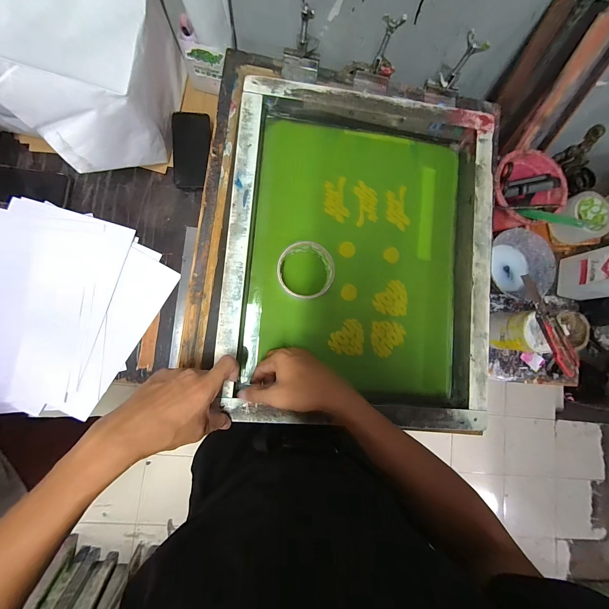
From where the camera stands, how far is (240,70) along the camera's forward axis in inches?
17.01

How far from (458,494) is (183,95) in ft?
2.759

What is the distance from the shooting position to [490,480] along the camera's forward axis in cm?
145.1

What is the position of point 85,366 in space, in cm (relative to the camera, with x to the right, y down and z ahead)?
(-42.5, 12.1, 50.4)

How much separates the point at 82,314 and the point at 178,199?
0.301m

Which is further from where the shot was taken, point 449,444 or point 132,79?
point 449,444

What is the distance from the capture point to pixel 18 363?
19.23 inches

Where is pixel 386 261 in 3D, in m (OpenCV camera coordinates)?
(0.137, -0.071, 0.434)

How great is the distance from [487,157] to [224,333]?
19.65 inches

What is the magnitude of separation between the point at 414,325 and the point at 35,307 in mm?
706

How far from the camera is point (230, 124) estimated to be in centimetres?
42.5

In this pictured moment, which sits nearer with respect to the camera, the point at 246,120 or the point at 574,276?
the point at 246,120

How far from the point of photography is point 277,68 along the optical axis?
440 millimetres

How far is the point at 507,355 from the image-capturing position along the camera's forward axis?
1.973 ft

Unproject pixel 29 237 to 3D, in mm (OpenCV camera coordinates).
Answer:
(-532, -129, 501)

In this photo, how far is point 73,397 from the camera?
19.43 inches

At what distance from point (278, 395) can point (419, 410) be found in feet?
0.712

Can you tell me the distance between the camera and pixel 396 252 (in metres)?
0.436

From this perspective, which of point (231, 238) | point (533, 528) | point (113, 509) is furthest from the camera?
point (533, 528)

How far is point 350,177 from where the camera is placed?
1.451 feet

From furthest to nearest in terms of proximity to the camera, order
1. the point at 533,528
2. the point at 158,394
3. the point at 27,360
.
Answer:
the point at 533,528, the point at 27,360, the point at 158,394

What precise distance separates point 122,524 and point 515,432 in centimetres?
204.0

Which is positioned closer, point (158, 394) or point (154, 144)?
point (158, 394)
